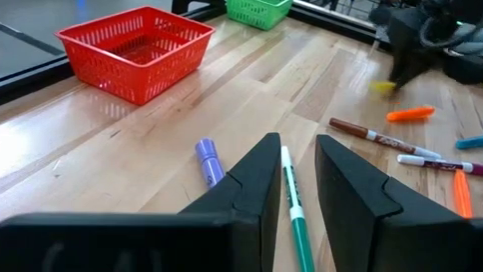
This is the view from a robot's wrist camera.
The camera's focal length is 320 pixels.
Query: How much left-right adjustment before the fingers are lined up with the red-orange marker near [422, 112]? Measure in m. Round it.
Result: 0.20 m right.
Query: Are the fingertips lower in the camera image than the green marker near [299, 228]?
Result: No.
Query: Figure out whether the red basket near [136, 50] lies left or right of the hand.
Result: Left.
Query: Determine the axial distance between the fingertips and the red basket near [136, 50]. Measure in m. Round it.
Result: ~0.34 m.
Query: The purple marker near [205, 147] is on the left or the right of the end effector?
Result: Left.
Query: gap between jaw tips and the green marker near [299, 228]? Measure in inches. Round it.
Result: ~6 in.
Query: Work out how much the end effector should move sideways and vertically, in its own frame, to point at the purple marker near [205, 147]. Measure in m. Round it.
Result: 0.07 m left, 0.09 m down.
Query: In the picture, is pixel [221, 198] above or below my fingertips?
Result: Below.
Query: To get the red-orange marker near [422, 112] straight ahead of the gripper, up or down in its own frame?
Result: Down.
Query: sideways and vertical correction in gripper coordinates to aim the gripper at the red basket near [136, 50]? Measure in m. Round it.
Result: 0.20 m left, 0.04 m down.
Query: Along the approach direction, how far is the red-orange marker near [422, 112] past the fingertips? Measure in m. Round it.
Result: ~0.33 m.
